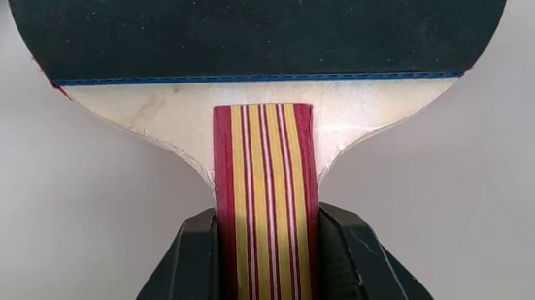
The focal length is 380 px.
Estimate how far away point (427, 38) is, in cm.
10.5
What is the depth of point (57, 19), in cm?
9.9
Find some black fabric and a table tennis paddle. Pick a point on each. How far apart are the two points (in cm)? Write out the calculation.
Black fabric: at (101, 14), depth ≈ 9.9 cm
Table tennis paddle: at (252, 61), depth ≈ 10.2 cm
Gap across the image ≈ 4.1 cm
Depth gap = 10.2 - 9.9 = 0.3 cm
Straight-line distance = √(gap across the image² + depth gap²) = √(4.1² + 0.3²) = 4.1 cm
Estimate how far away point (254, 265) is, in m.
0.082
